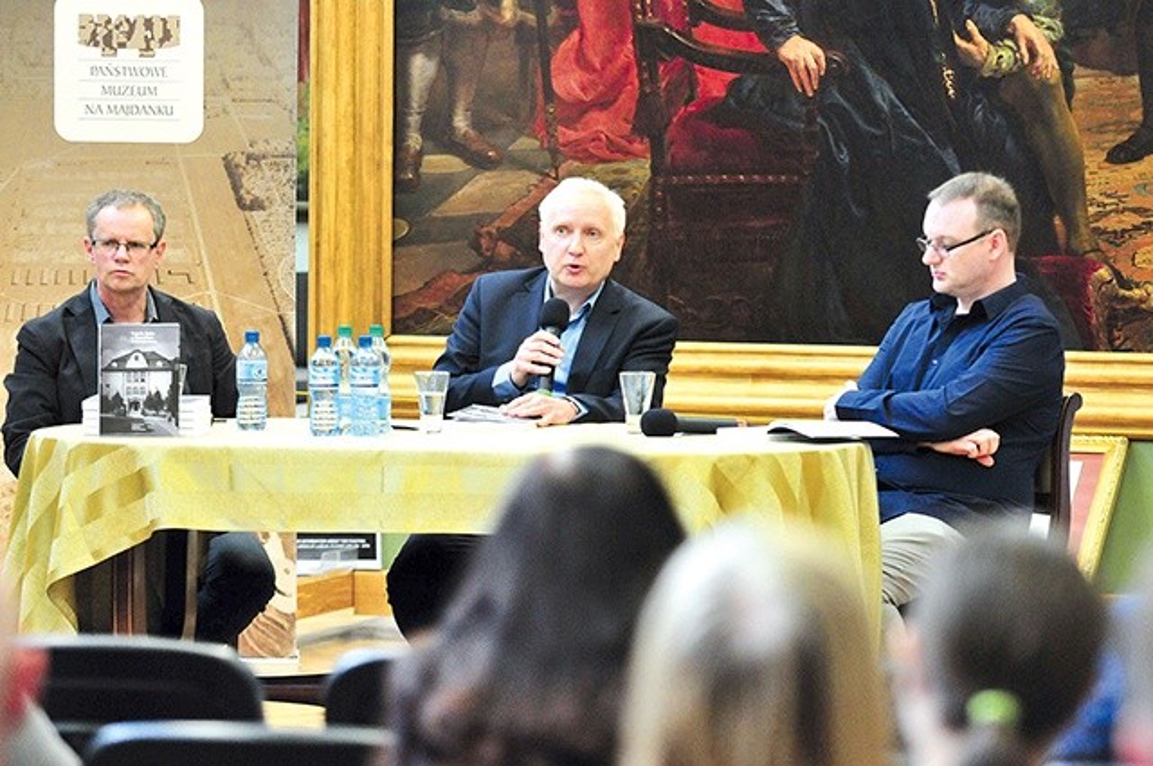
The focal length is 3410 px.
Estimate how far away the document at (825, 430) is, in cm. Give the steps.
Edges: (766, 431), (894, 431)
Physical size ≈ 32.0 cm
Size in the image = 894 - 766 = 128 px
Distance = focal length * physical size / size in the image = 3410 * 32.0 / 128 = 852.5 cm
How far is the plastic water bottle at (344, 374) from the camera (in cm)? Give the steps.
Edges: (344, 324), (344, 434)
Physical size ≈ 28.4 cm
Size in the image = 434 - 324 = 110 px
Distance = focal length * physical size / size in the image = 3410 * 28.4 / 110 = 880.4 cm
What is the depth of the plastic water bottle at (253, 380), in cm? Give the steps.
Edges: (252, 329), (252, 431)
Physical size ≈ 25.7 cm
Size in the image = 431 - 329 = 102 px
Distance = focal length * physical size / size in the image = 3410 * 25.7 / 102 = 859.2 cm
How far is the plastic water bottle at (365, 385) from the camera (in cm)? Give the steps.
Edges: (365, 335), (365, 435)
Physical size ≈ 25.2 cm
Size in the image = 435 - 335 = 100 px
Distance = focal length * physical size / size in the image = 3410 * 25.2 / 100 = 859.3 cm
